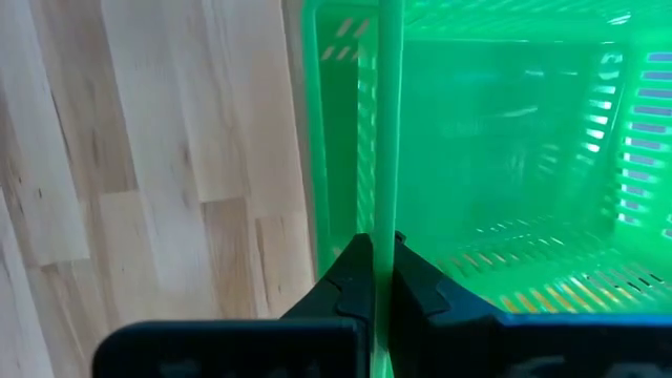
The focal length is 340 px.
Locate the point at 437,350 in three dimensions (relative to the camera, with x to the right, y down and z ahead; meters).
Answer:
(0.016, 0.027, 0.056)

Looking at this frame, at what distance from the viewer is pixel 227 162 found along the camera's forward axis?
0.968ft

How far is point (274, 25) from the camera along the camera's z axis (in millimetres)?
293

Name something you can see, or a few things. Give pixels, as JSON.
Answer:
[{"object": "green perforated plastic basket", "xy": [505, 147]}]

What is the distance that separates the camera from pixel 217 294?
1.012 feet

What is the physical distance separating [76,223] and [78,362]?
11.8 centimetres

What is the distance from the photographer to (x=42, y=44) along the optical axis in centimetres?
24.2

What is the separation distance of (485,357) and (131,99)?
0.994ft

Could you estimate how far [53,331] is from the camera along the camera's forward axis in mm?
269

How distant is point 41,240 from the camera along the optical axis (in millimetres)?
258

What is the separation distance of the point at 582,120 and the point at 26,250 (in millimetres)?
411

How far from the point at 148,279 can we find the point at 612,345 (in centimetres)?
32.3

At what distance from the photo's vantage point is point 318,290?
0.225 feet

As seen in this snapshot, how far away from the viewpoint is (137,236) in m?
0.279

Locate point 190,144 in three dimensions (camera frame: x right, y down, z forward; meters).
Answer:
(-0.126, -0.038, 0.284)
